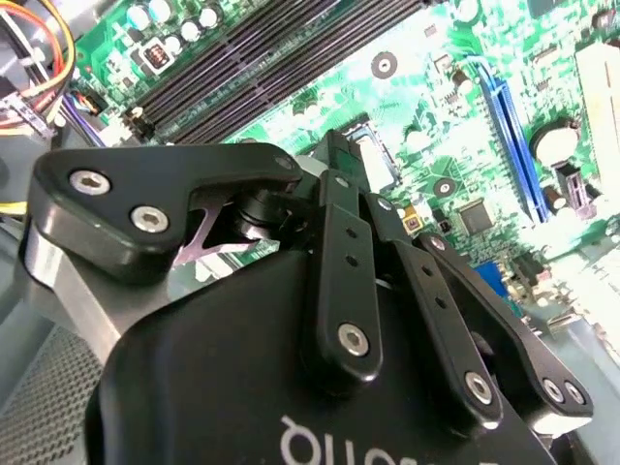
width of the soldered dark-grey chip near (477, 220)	0.015 m
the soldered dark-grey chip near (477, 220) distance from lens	0.221 m
